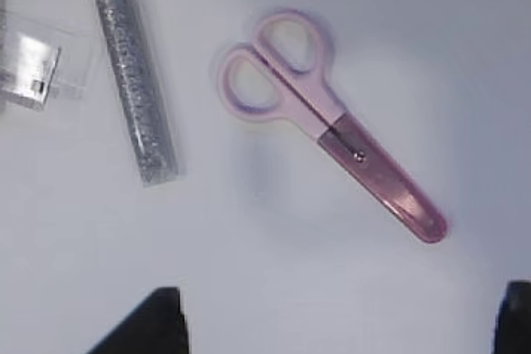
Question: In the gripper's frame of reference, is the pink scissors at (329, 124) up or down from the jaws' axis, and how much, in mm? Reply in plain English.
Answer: Move 46 mm down.

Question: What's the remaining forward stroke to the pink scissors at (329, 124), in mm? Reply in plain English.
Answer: That'd be 193 mm.

